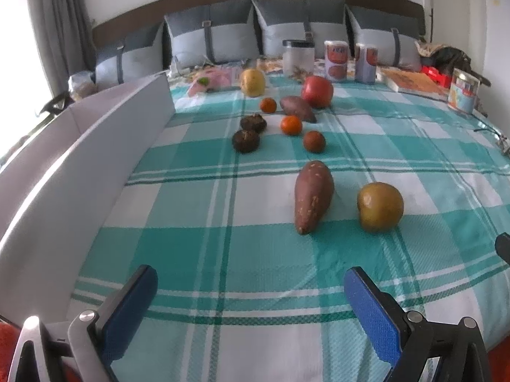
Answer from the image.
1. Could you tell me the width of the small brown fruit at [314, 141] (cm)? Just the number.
3.2
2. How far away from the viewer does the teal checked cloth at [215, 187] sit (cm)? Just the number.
27.1
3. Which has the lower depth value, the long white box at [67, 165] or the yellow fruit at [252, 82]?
long white box
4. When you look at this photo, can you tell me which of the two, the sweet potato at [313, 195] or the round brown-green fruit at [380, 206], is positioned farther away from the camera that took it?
sweet potato
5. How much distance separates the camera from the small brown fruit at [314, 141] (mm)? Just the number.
285
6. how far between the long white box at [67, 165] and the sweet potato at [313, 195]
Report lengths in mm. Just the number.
253
